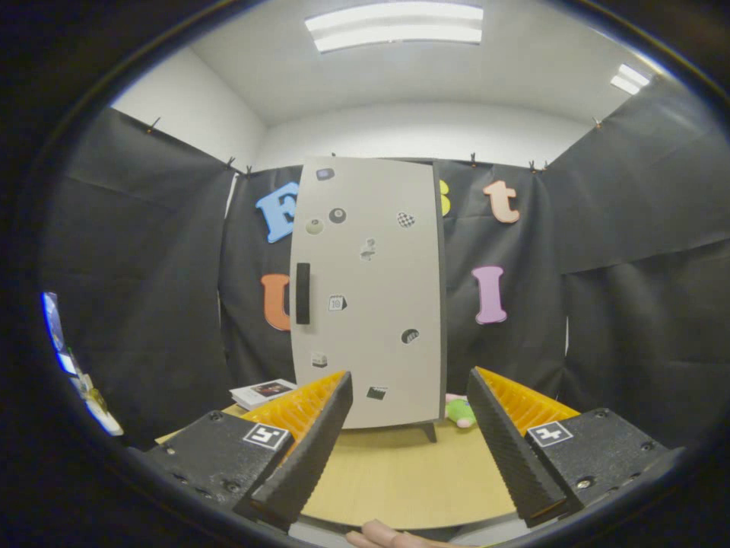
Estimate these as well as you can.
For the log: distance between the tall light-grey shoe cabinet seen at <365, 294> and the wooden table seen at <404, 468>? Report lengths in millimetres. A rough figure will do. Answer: 523 millimeters
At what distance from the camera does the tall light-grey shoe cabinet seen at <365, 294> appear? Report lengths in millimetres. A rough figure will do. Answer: 521 millimeters
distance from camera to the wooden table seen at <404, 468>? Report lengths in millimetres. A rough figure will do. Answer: 434 millimeters
